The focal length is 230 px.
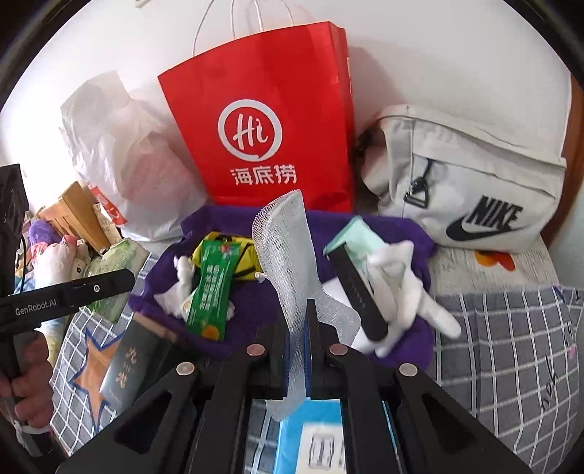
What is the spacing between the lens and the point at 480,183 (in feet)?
0.63

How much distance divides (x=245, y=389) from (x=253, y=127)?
259 mm

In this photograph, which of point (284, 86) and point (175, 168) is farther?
point (175, 168)

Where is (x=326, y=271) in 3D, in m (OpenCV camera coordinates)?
(0.037, 0.029, 0.275)

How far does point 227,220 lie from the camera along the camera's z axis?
345 millimetres

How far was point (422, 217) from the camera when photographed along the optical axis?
253 mm

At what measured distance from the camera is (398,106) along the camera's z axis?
7.94 inches

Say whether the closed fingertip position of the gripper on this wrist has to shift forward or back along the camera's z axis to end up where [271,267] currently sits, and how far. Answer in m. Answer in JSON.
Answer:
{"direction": "back", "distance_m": 0.020}

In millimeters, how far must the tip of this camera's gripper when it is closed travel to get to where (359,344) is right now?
84

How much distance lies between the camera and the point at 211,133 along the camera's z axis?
9.94 inches

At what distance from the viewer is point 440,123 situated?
0.18 m

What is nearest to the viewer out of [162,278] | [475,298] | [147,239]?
[475,298]

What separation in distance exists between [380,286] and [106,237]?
39.58 inches

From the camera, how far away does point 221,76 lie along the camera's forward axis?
188 mm

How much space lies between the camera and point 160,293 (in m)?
0.26

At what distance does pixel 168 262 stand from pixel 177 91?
23.9 centimetres

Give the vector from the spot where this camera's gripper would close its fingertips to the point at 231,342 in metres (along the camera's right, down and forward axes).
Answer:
(-0.075, 0.070, 0.102)

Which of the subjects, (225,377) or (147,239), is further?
(147,239)

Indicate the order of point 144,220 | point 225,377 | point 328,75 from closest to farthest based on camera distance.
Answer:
point 225,377 → point 328,75 → point 144,220

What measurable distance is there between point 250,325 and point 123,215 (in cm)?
27.7

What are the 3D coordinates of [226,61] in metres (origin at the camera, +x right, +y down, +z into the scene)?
(-0.076, -0.203, 0.173)

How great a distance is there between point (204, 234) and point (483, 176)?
39.6 cm

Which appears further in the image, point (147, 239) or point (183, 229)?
point (147, 239)

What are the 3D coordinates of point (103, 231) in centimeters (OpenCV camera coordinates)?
(-79.7, -7.0, 67.2)

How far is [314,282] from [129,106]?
353 mm

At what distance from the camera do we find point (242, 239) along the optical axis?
0.31 meters

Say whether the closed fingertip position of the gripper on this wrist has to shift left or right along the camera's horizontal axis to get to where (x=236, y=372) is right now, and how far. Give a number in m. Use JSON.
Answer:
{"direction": "left", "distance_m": 0.021}
